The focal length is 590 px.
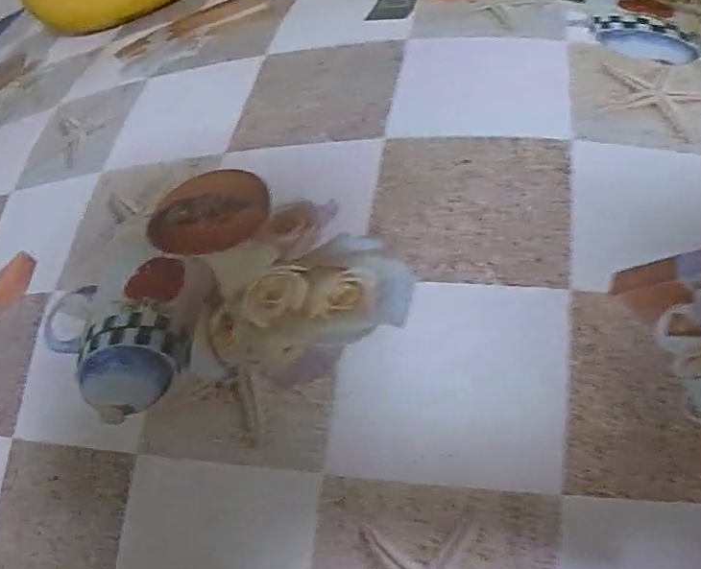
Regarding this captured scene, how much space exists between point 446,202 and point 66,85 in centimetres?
26.3

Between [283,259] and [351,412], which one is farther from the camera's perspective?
[283,259]

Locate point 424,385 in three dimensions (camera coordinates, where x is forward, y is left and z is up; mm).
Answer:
(166, -21, -29)

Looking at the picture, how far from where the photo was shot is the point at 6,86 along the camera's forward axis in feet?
1.187

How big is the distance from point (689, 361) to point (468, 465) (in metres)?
0.072

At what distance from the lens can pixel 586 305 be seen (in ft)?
0.544

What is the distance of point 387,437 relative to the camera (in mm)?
161

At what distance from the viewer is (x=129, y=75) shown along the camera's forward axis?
0.300 meters

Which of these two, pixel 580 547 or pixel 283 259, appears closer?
pixel 580 547

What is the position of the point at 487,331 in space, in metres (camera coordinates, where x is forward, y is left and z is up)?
(0.170, -0.040, -0.013)

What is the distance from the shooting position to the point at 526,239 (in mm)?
182

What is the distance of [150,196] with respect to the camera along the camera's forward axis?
240 millimetres

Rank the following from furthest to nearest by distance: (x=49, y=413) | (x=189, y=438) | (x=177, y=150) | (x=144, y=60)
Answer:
(x=144, y=60)
(x=177, y=150)
(x=49, y=413)
(x=189, y=438)

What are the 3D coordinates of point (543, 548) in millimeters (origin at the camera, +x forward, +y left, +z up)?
(135, -49, -67)

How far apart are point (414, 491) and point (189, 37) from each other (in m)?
0.271

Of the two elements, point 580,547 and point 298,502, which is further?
point 298,502

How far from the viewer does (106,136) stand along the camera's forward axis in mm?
274

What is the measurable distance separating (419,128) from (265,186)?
0.061 m

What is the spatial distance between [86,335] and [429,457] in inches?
5.51

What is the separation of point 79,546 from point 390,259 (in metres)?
0.141

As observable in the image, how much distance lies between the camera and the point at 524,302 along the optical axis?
0.171m

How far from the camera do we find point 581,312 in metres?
0.165

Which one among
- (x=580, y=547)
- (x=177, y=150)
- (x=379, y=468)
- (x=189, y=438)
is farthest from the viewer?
(x=177, y=150)
